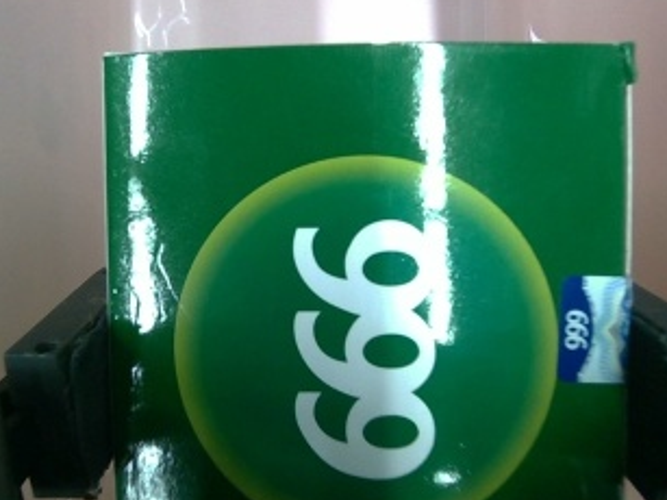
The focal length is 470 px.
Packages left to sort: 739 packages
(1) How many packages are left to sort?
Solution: There are 739 packages left to sort.
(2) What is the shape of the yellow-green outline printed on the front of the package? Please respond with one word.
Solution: Circle
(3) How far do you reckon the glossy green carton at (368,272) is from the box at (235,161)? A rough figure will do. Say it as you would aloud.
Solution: one inch
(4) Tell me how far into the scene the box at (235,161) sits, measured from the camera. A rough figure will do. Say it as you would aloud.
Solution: three inches
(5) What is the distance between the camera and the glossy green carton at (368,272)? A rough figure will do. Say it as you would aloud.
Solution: three inches
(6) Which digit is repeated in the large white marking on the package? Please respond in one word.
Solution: Nine
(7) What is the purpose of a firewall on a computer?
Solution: A firewall monitors network traffic and blocks connections that are not permitted.
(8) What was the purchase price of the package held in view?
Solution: The photo cannot tell.
